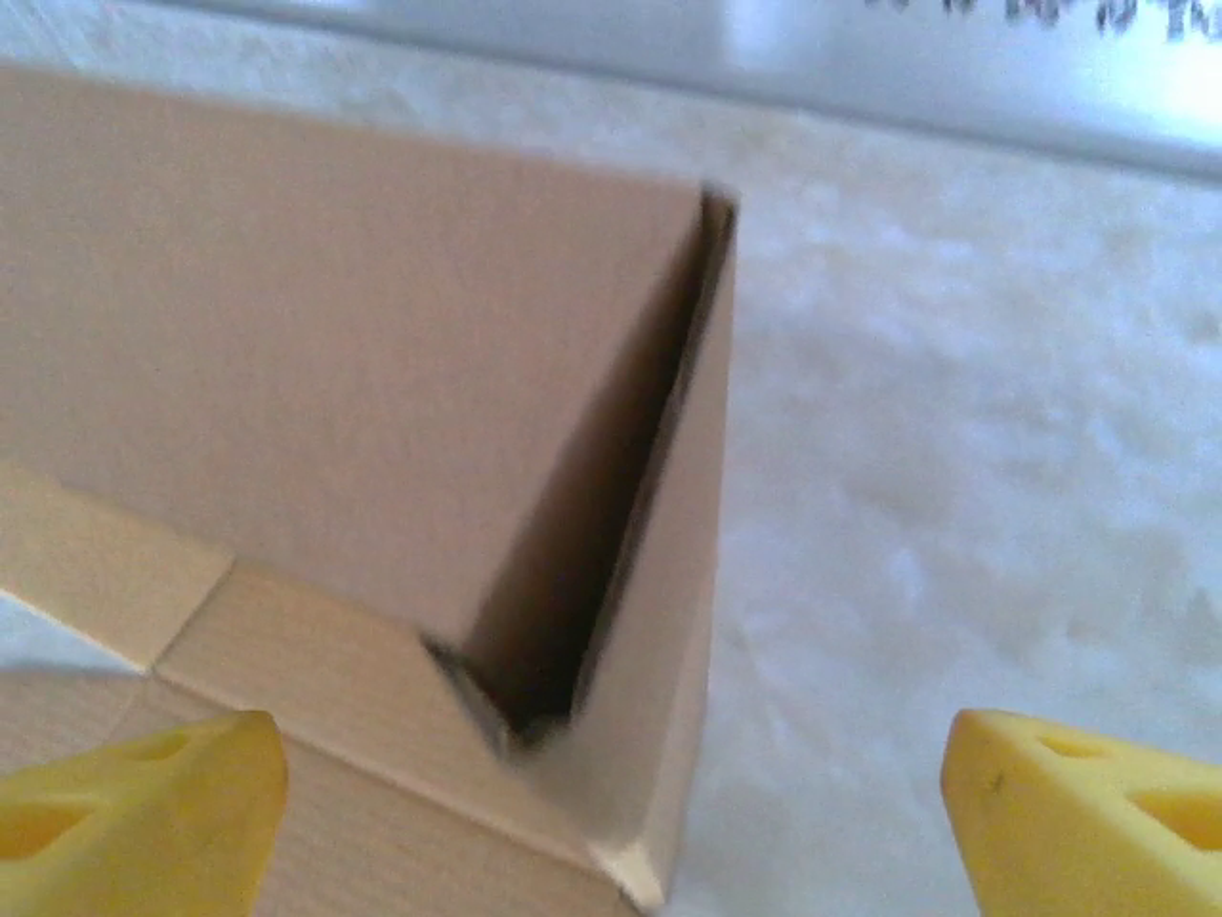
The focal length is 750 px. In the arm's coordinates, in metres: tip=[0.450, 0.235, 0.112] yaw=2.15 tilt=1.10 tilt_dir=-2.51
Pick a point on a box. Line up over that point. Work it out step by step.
Box: pixel (430, 600)
Spot straight below the gripper: (650, 866)
Error right in the picture ≈ -0.008 m
Error up in the picture ≈ -0.005 m, ignoring height (the point only appears above the landing spot because of the viewpoint)
Picture right, in the arm's axes = (cos(yaw), sin(yaw)) = (cos(2.15), sin(2.15)) = (-0.547, 0.837)
Picture up, in the arm's axes = (-sin(yaw), cos(yaw)) = (-0.837, -0.547)
Move = error right × picture right + error up × picture up = -0.008 × (-0.547, 0.837) + (-0.005) × (-0.837, -0.547) = (0.009, -0.004) m
Target = tip + move = (0.450, 0.235) + (0.009, -0.004) = (0.459, 0.231) m
Distance to move = √(0.009² + (-0.004)²) = 0.010 m
Already lined up (within 0.02 m)? 0.010 < 0.02, so yes
